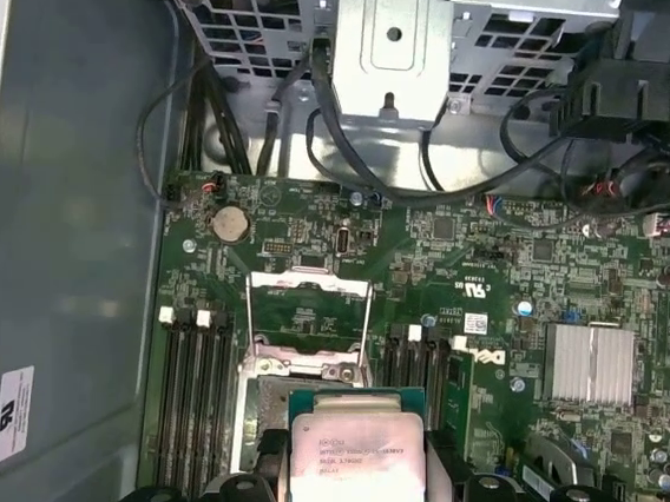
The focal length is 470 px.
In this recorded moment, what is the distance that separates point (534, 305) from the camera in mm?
268

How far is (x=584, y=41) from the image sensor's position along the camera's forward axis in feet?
0.719

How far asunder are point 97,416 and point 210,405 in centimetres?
6.4

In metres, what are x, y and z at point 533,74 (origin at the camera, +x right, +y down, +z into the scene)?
(0.108, -0.095, 0.256)

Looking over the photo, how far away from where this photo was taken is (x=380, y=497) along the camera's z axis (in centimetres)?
14.7

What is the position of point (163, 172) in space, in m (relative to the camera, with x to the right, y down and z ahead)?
(-0.098, -0.045, 0.268)

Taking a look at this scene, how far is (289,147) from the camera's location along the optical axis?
0.291 meters

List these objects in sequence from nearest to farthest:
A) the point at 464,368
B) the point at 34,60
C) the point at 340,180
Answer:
the point at 34,60
the point at 464,368
the point at 340,180

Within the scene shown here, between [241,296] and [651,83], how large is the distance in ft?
0.735

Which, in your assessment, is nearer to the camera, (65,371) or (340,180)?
(65,371)

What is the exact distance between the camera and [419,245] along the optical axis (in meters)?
0.272

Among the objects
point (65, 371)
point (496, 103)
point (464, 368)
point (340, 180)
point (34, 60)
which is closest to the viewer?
point (34, 60)

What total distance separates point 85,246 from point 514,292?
0.729 ft

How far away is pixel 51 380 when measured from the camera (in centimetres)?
17.7

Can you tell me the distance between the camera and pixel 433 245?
0.891 ft

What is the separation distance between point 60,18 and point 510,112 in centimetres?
21.9

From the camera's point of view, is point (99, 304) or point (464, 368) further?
point (464, 368)

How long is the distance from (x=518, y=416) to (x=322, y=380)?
0.371 ft

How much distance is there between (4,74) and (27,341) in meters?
0.088

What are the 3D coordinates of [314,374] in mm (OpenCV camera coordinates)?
(-11, 69, 259)

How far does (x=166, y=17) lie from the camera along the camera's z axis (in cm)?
26.0

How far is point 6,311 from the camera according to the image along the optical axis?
14.8 cm

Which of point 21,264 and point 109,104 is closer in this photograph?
point 21,264
